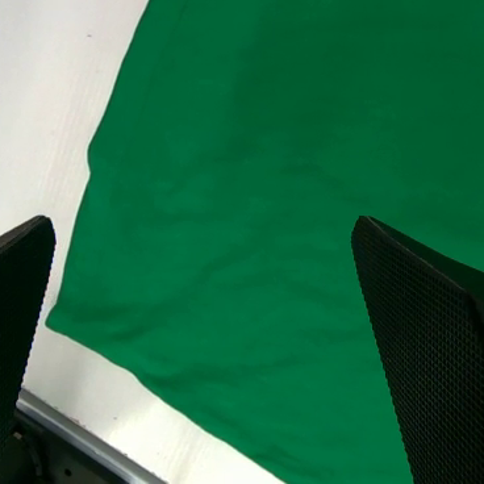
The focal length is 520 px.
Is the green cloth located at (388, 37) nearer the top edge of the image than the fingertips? yes
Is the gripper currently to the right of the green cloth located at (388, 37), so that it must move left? no
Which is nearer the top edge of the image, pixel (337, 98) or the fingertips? pixel (337, 98)
